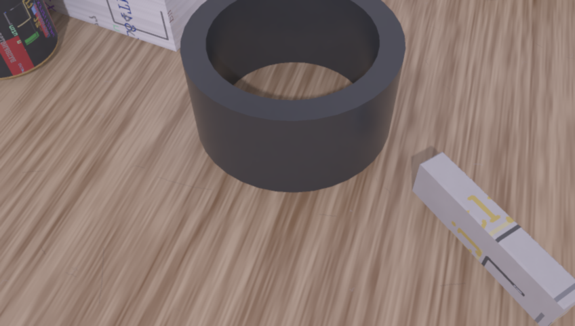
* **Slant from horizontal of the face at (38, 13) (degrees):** 90
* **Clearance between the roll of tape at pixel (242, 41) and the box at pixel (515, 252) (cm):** 2
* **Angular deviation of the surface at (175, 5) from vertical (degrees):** 0
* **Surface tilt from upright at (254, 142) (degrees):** 0
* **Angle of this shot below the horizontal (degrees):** 52
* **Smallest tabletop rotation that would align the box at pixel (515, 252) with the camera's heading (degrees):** 31
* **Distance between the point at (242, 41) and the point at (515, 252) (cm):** 16
